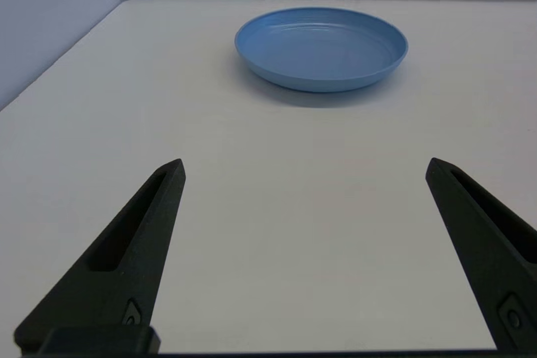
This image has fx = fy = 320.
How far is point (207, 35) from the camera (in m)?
0.466
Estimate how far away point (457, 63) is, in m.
0.399
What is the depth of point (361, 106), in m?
0.331
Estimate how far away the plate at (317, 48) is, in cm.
36.9
